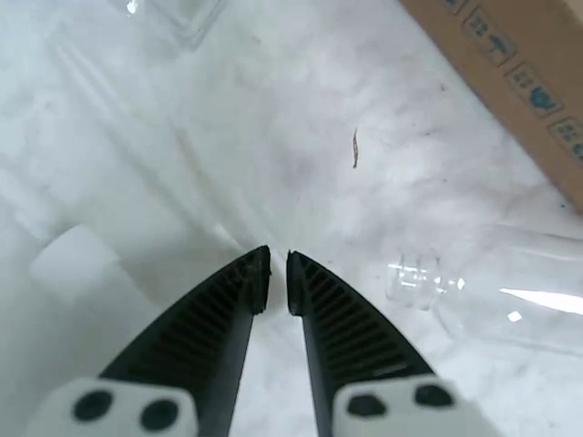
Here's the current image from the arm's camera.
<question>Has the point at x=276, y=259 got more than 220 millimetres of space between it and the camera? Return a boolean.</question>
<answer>False</answer>
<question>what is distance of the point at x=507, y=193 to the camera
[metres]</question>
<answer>About 0.166 metres.</answer>
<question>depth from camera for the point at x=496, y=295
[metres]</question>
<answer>It's about 0.161 metres away.</answer>
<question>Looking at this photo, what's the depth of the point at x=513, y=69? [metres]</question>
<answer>I'd say 0.136 metres.</answer>
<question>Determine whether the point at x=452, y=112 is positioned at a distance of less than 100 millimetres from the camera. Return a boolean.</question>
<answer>False</answer>
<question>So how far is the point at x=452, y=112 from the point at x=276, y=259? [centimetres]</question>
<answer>Around 9.3 centimetres.</answer>
